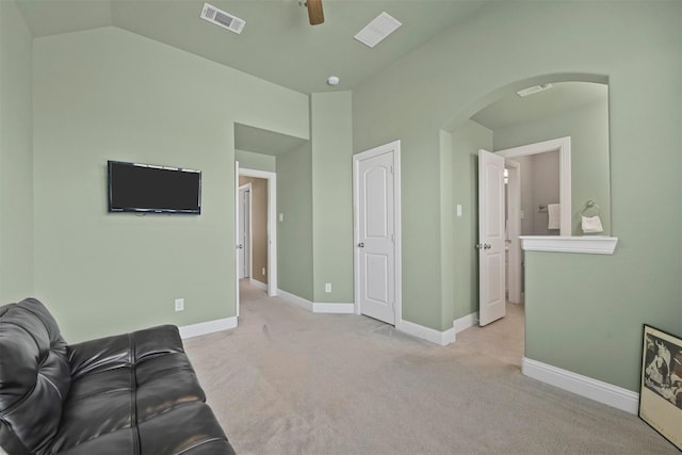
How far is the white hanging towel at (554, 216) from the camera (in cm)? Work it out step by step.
Opposite edges: (554, 203), (553, 229)
Physical size: about 36.9 cm
Size in pixels = sqrt((554 - 553)^2 + (229 - 203)^2) = 26 px
Focal length: about 290 px
Distance = focal length * physical size / size in pixels = 290 * 36.9 / 26 = 411.6 cm
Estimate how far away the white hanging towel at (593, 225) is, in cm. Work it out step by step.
Opposite edges: (581, 224), (602, 225)
Physical size: about 24.2 cm
Size in pixels = sqrt((602 - 581)^2 + (225 - 224)^2) = 21 px
Distance = focal length * physical size / size in pixels = 290 * 24.2 / 21 = 334.2 cm
